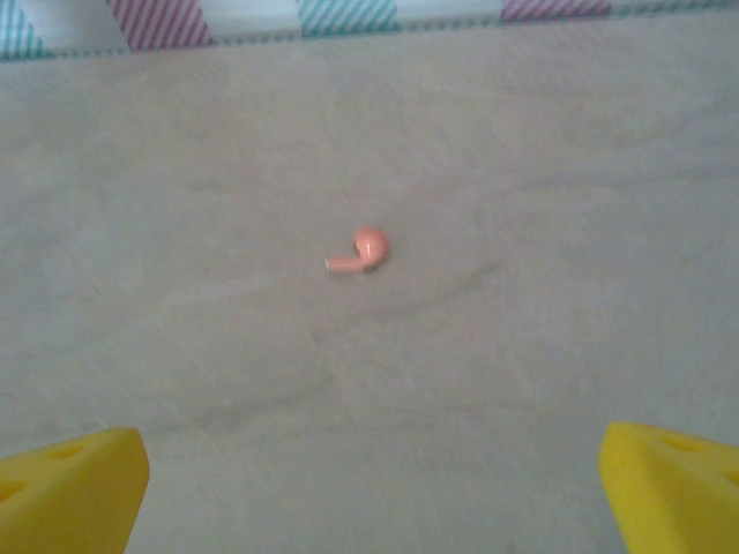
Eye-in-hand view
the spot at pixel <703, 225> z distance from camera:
21.6 centimetres
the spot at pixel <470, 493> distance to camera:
15.8 centimetres
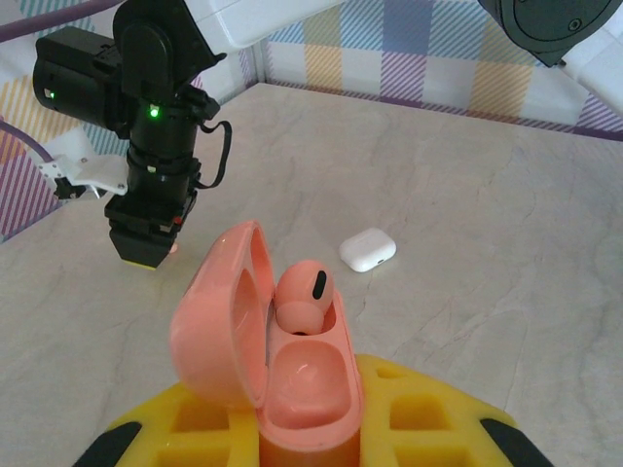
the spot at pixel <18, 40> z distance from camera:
48.9 centimetres
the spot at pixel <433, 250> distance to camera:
43.2 centimetres
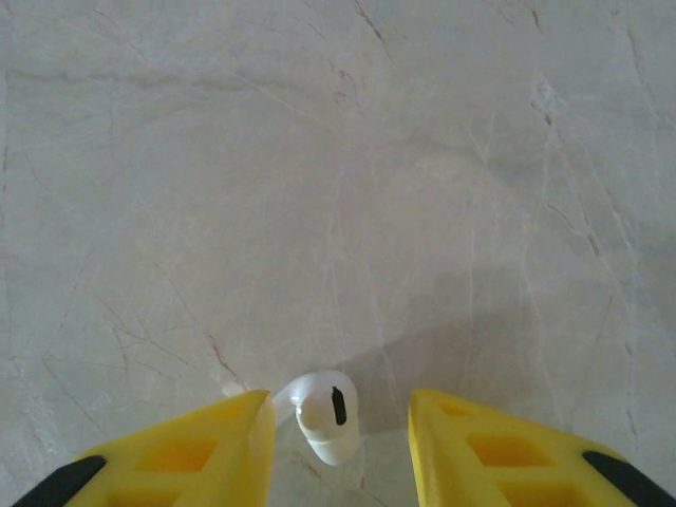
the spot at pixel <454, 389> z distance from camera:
9.9 centimetres
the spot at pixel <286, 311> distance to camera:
11.4 centimetres
